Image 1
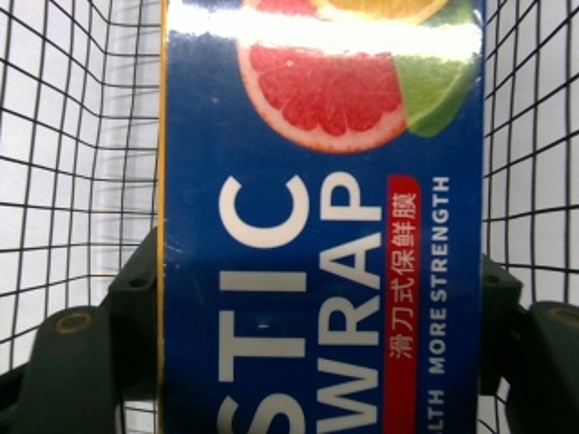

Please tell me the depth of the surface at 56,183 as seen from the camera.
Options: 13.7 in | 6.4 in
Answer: 6.4 in
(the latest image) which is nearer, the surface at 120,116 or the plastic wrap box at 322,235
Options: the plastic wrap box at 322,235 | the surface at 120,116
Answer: the plastic wrap box at 322,235
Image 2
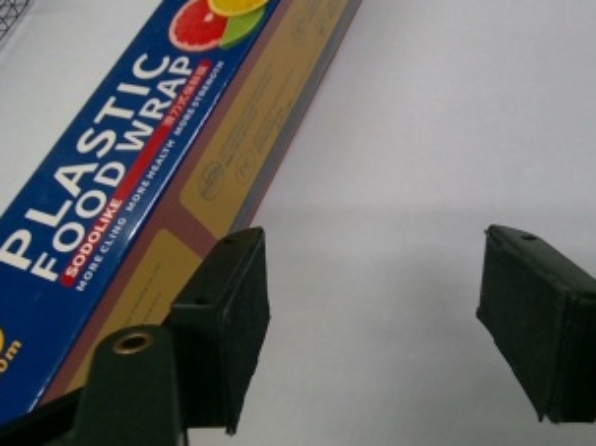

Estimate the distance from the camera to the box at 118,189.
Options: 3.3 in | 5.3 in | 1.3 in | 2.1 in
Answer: 5.3 in
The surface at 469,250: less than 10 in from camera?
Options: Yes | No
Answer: Yes
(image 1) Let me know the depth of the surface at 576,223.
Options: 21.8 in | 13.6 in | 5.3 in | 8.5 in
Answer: 5.3 in
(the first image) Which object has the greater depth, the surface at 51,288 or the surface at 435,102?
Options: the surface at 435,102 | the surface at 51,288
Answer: the surface at 51,288
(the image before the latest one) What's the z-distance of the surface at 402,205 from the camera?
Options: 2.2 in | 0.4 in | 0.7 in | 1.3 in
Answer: 2.2 in
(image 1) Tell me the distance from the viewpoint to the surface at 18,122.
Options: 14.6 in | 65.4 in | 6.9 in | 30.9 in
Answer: 6.9 in
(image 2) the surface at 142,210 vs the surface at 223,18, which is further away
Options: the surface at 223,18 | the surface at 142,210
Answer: the surface at 223,18
